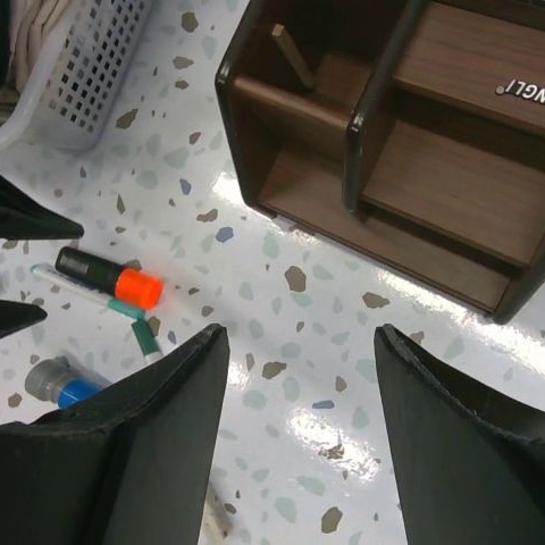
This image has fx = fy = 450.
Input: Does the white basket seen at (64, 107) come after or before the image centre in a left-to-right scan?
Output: before
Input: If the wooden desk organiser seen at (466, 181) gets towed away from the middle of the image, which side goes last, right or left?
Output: left
